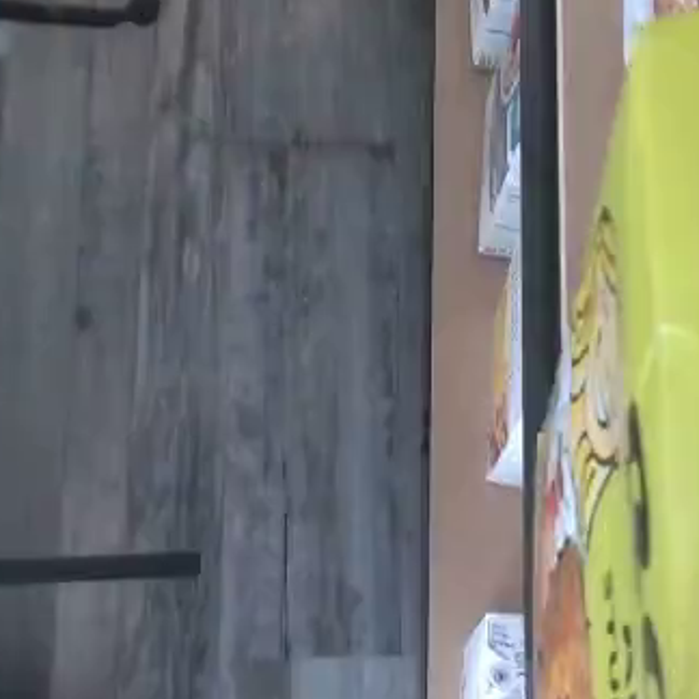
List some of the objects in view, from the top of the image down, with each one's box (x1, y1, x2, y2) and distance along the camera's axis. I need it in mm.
- white snack package: [479, 28, 522, 259], 888 mm
- white snack package: [488, 255, 524, 488], 844 mm

